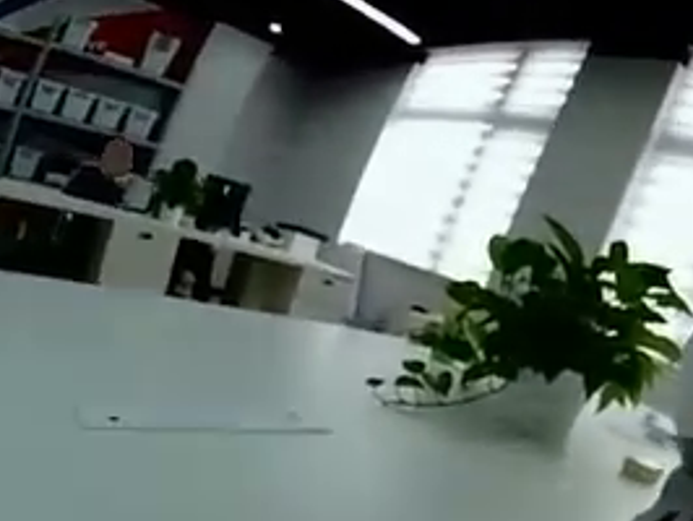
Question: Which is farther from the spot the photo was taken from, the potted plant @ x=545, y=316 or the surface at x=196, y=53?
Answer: the surface at x=196, y=53

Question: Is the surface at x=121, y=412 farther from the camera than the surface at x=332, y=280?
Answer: no

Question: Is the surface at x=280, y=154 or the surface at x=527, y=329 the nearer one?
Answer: the surface at x=527, y=329

